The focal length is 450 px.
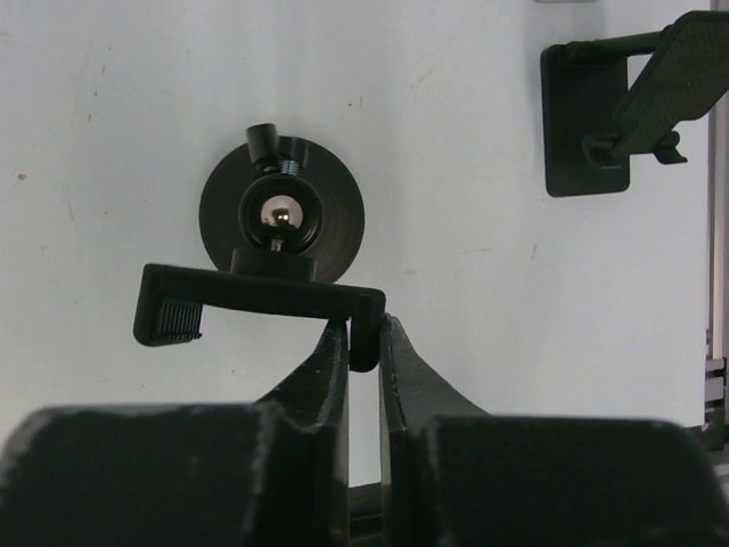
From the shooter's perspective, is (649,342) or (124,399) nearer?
(124,399)

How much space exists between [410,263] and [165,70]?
21.4 cm

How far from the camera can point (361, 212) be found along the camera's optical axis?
324 mm

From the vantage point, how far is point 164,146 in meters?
0.30

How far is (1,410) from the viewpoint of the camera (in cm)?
29.4

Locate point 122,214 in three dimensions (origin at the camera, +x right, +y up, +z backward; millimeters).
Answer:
(-166, 42, -297)

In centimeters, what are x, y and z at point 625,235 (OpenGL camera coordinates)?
(21.5, 3.5, -37.1)

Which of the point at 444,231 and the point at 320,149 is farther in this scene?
the point at 444,231

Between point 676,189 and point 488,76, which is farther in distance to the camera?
point 676,189

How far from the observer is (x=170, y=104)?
29.6 centimetres

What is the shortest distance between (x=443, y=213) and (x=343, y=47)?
13.9cm

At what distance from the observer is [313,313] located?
0.447 ft

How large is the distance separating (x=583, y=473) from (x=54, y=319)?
348 mm

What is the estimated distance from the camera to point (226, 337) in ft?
1.04

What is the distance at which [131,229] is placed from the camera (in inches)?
11.76

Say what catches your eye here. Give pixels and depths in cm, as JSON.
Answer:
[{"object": "clamp bar", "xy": [262, 300], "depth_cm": 13.5}]

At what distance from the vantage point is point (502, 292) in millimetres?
355

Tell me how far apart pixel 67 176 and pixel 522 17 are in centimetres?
34.4
